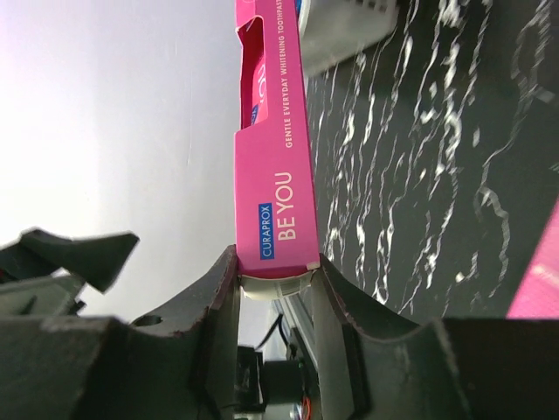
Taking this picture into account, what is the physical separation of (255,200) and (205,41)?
61.8 centimetres

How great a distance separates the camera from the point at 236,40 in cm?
64.8

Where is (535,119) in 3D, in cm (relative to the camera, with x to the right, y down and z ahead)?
(14.0, -5.2, 18.7)

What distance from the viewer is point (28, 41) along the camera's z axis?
1.942 feet

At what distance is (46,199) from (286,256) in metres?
0.72

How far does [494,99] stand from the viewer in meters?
0.21

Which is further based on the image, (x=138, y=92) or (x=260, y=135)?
(x=138, y=92)

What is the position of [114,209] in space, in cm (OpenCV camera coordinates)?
(-34.5, -0.9, 69.8)

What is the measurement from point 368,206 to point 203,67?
0.46 metres

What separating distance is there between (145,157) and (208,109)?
0.16 metres

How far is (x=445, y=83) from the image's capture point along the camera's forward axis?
26.2 cm

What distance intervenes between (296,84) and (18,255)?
0.34 m

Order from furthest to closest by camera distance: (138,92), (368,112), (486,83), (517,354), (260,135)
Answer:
(138,92), (368,112), (486,83), (260,135), (517,354)

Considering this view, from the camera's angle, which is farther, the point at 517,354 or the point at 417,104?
the point at 417,104

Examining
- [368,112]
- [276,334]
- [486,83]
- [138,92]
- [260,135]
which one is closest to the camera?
[260,135]

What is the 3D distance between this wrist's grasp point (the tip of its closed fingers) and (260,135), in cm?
5.3

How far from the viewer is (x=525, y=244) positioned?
0.19 m

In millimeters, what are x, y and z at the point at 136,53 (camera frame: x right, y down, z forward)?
(-271, -296, 627)

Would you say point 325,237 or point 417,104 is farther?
point 325,237

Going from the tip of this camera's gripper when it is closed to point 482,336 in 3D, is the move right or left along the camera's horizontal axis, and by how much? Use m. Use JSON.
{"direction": "right", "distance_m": 0.021}

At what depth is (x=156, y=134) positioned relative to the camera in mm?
673

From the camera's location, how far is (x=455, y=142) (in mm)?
247

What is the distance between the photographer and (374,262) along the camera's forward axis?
1.158ft

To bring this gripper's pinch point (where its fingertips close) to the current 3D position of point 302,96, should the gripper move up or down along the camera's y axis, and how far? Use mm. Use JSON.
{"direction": "up", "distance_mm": 68}

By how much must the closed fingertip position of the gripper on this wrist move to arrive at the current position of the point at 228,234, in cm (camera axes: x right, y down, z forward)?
(-11.9, 2.5, 60.7)

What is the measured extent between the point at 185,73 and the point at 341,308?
0.67m

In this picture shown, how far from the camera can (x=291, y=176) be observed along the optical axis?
13.1cm
